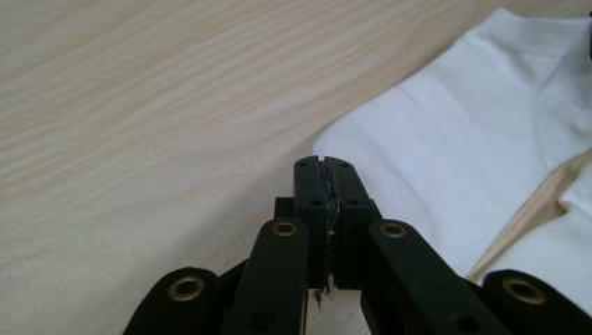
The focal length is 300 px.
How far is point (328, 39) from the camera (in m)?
0.177
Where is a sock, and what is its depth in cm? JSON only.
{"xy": [453, 144], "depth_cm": 14.8}
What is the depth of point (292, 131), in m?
0.147
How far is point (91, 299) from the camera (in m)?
0.107
